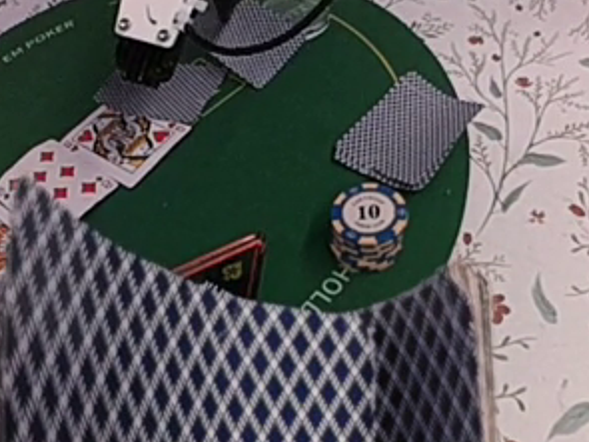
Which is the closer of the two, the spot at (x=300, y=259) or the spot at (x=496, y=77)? I'd say the spot at (x=300, y=259).
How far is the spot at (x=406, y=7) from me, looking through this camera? 52 centimetres, roughly.
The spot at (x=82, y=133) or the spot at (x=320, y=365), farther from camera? The spot at (x=82, y=133) is further away.
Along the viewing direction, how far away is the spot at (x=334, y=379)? Roughly 8 centimetres.
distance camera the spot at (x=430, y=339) 8 centimetres or so.
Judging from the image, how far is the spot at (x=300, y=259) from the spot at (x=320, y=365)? Approximately 30 centimetres.
